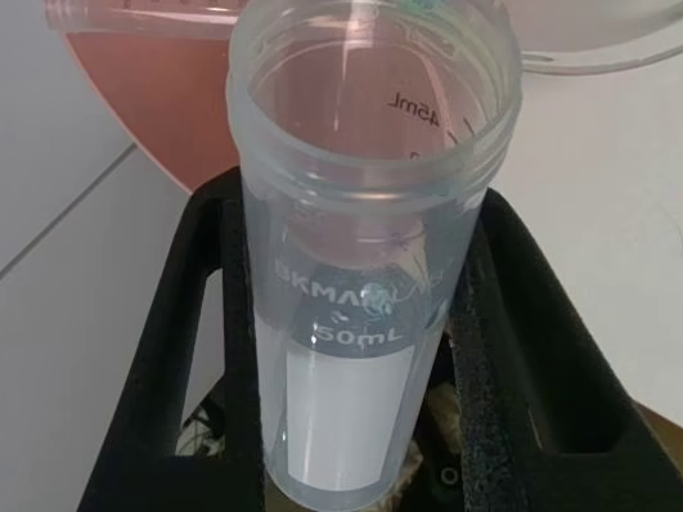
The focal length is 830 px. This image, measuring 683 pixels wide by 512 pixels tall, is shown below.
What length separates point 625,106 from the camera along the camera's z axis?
267mm

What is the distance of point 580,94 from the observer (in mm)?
276

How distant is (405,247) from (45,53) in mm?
307

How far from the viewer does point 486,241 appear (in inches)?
4.41

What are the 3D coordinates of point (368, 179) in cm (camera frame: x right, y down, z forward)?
(0.3, -0.9, 9.3)

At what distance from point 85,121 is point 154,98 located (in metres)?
0.14

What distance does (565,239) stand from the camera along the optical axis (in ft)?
1.10

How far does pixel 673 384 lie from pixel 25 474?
0.38 m

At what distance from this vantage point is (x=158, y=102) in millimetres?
288

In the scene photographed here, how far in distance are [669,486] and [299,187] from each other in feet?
0.16

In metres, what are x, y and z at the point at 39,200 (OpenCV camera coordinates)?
(-0.152, -0.028, 0.405)

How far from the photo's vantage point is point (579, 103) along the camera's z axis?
0.913 feet

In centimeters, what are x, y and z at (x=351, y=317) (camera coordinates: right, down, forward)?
(0.1, 0.8, 11.0)

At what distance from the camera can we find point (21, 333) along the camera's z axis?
1.463ft

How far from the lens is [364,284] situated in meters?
0.11

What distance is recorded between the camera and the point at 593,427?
0.281 ft

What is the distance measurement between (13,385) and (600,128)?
34.6cm
